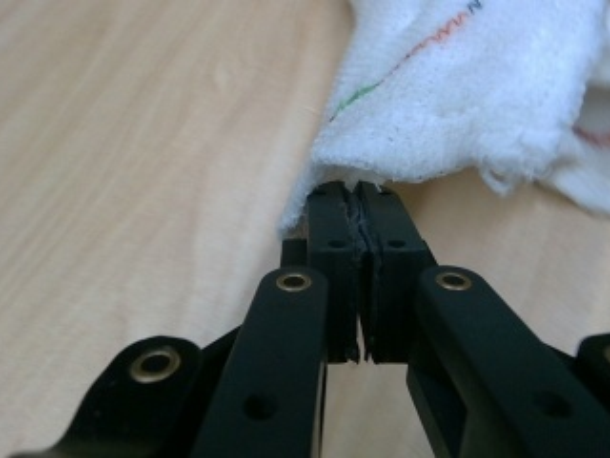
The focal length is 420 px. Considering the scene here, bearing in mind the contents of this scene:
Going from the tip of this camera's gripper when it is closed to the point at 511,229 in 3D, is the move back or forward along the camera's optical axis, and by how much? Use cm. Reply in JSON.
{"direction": "forward", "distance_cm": 2.8}

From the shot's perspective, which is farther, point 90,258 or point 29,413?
point 90,258

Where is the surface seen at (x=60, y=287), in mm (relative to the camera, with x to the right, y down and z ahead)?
(-86, 21, 149)

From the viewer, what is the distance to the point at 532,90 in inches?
4.35

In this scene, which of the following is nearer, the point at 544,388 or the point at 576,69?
the point at 544,388

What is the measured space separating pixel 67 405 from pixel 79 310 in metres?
0.031

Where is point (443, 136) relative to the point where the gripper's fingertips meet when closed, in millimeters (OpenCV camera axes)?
(29, -20, 3)

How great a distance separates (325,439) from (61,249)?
0.116 m

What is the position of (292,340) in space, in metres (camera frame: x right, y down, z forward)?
(-0.002, 0.017, 0.063)

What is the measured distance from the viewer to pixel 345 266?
84 mm

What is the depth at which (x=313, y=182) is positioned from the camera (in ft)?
0.403

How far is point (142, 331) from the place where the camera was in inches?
5.43

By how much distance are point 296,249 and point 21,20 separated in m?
0.215

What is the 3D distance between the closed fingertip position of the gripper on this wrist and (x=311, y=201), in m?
0.008

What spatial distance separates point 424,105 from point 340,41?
8.2cm

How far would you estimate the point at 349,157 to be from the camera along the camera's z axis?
4.41 inches

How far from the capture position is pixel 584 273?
12.6cm

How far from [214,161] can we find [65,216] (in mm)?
60

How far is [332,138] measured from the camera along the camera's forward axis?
4.71 inches

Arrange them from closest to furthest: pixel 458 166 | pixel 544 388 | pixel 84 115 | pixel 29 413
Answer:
pixel 544 388
pixel 458 166
pixel 29 413
pixel 84 115

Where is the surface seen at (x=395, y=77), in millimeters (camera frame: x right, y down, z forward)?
(28, -47, 128)

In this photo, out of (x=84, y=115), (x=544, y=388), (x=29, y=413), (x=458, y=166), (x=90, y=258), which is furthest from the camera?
(x=84, y=115)

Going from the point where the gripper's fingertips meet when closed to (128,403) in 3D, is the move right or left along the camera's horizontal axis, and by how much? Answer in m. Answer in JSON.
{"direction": "left", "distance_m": 0.032}

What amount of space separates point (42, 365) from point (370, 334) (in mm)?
114

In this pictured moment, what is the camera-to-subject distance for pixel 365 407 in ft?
0.391

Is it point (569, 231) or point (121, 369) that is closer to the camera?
point (121, 369)

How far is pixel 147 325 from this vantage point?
13.9 centimetres
